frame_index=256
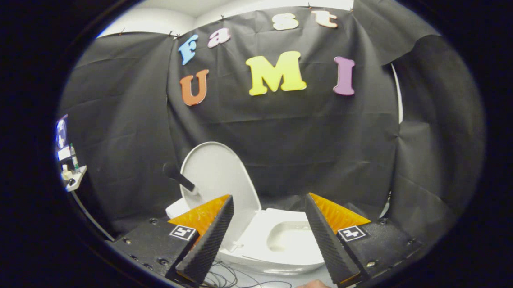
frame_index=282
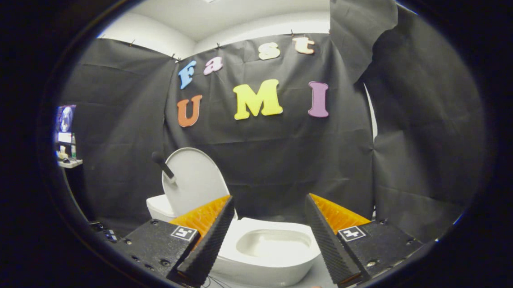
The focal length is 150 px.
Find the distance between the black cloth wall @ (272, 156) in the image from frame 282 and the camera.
Approx. 1.090 metres.
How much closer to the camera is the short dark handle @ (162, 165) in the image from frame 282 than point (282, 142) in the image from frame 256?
0.641 metres.
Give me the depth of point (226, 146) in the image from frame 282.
Approx. 1.207 metres.
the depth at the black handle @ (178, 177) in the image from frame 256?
Approx. 0.323 metres.
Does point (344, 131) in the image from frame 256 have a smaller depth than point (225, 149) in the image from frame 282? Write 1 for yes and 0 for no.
1
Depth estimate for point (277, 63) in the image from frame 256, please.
Approx. 0.822 metres.
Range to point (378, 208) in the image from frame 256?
Approx. 0.710 metres.
